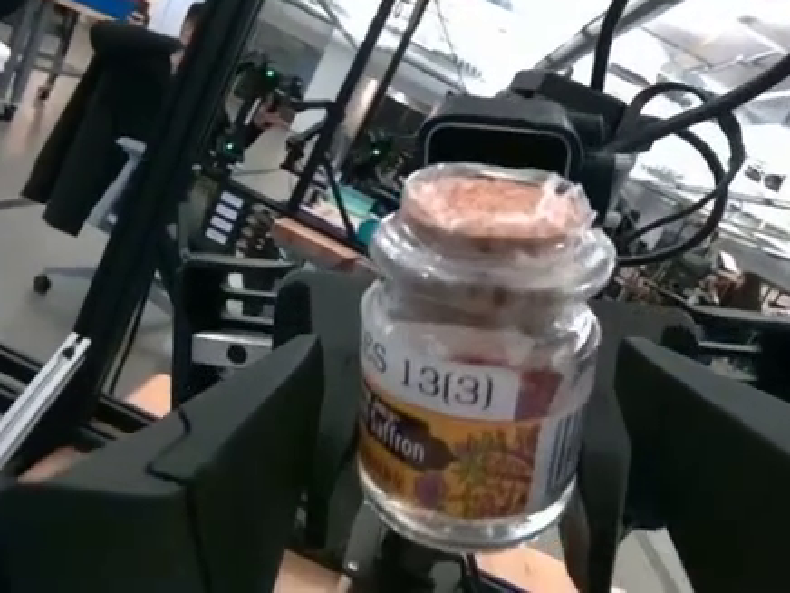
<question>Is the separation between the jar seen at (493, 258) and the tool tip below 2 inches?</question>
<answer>yes</answer>
